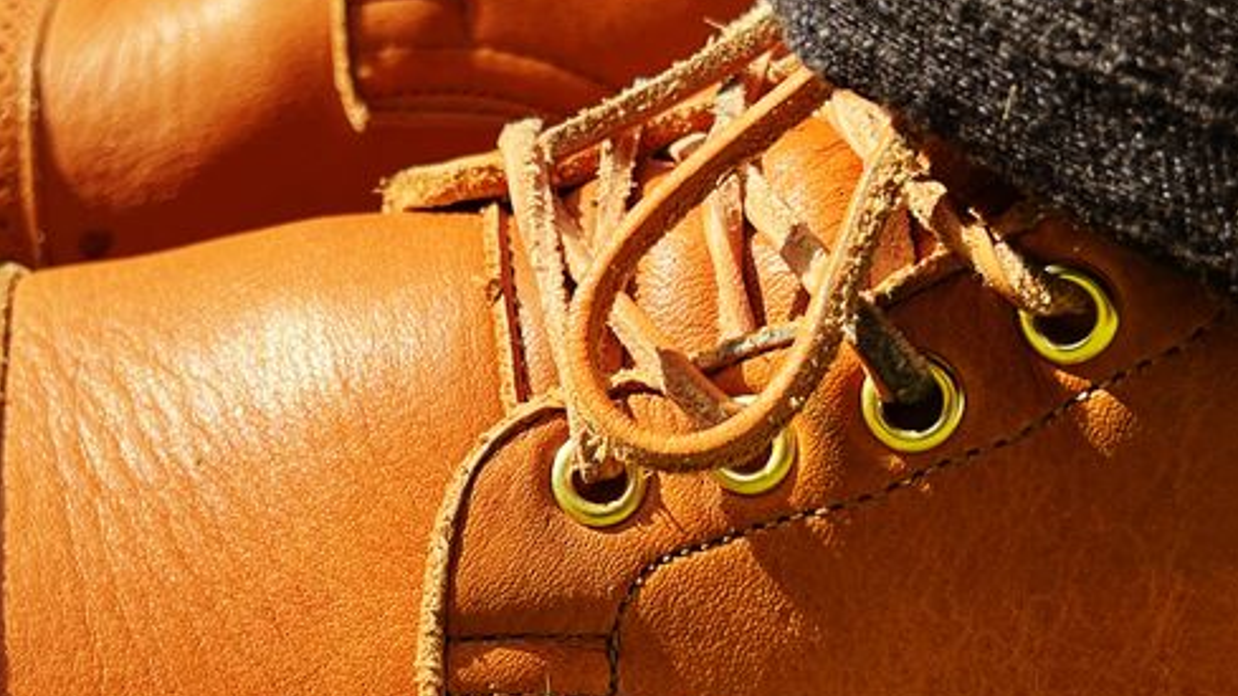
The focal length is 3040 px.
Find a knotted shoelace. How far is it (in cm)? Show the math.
Location: (743, 196)
Edges: (388, 196), (1082, 299)
Size in pixels = sqrt((1082 - 388)^2 + (299 - 196)^2) = 702 px
Physical size ≈ 7.6 cm
Distance from the camera = focal length * physical size / size in pixels = 3040 * 7.6 / 702 = 32.9 cm
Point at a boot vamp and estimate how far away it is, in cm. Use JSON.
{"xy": [262, 626], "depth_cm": 33.0}
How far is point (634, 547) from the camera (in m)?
0.33
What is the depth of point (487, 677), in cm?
32.7
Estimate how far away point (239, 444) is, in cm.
33.6
